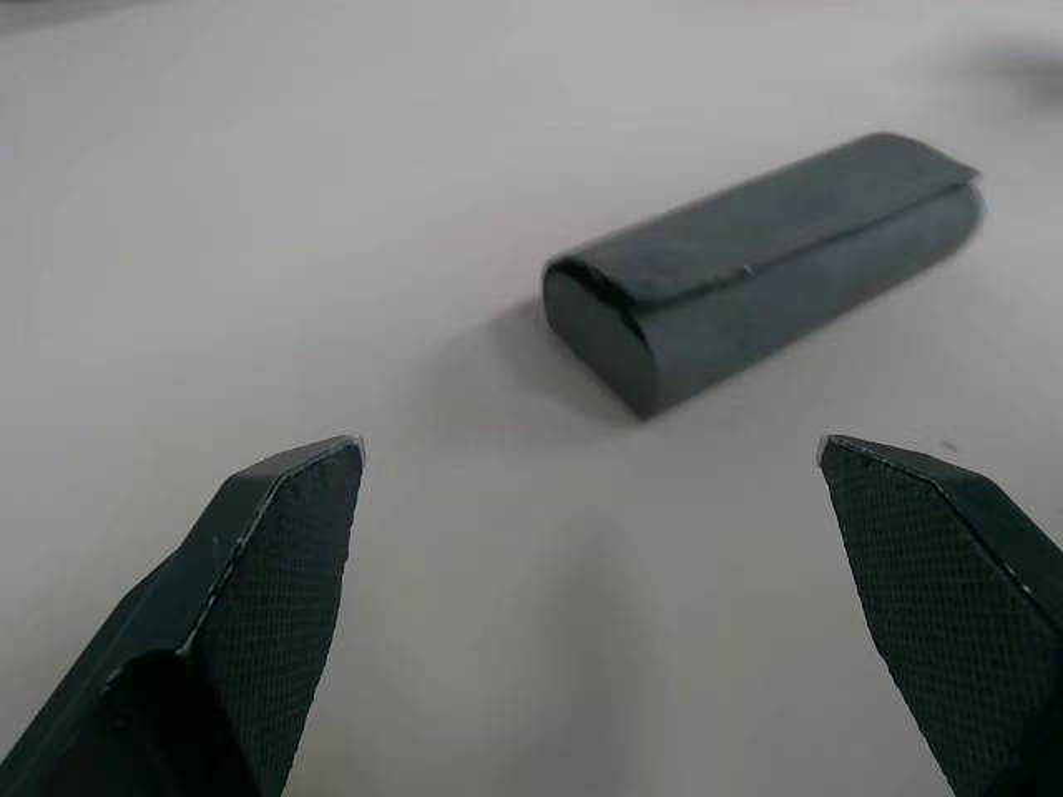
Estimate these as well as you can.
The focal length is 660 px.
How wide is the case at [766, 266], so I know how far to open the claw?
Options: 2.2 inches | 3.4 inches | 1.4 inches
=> 2.2 inches
